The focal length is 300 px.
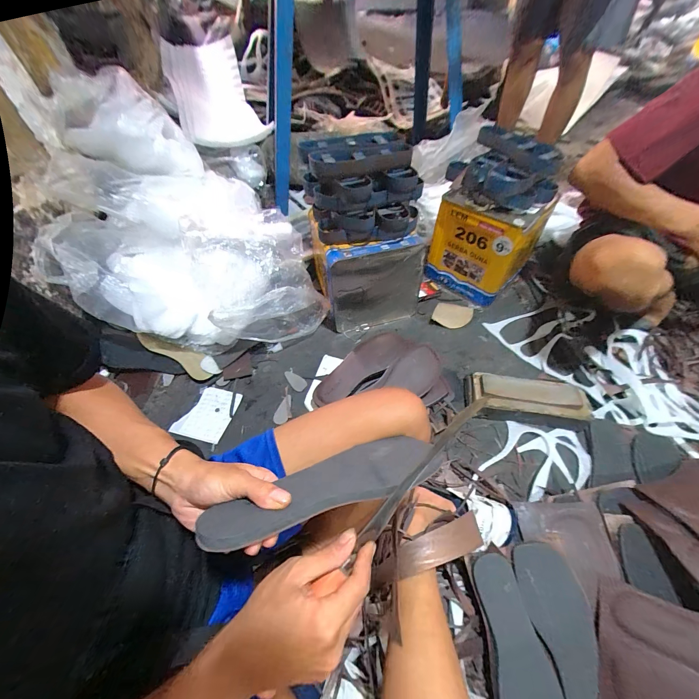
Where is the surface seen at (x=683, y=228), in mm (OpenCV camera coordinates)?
(645, -233, 580)

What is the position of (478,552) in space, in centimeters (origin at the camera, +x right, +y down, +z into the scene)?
(20.1, 31.5, 46.7)

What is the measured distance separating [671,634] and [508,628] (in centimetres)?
19.4

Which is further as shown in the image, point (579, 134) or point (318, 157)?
point (579, 134)

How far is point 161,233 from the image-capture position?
775 millimetres

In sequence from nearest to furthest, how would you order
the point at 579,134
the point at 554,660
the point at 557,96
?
the point at 554,660 → the point at 557,96 → the point at 579,134

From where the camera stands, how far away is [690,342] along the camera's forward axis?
2.501ft

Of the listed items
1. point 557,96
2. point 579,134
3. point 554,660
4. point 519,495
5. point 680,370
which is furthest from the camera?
point 579,134

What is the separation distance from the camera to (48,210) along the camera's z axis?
27.41 inches

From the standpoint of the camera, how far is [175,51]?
5.804 ft

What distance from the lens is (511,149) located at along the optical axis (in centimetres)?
73.1

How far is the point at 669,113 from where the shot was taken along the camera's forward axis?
54.4cm

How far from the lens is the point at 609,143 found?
1.964 feet

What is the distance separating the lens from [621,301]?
558mm

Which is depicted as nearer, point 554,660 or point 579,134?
point 554,660

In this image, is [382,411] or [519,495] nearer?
[382,411]

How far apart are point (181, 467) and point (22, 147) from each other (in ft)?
2.77

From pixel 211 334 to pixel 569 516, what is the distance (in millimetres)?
823

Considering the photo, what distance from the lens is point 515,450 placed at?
2.039 ft

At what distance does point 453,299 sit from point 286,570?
81.3 centimetres

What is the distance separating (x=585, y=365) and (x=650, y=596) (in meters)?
0.47

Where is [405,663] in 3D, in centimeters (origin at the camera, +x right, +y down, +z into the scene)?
(6.1, 34.2, 32.7)

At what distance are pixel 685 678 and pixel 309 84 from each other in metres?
2.58
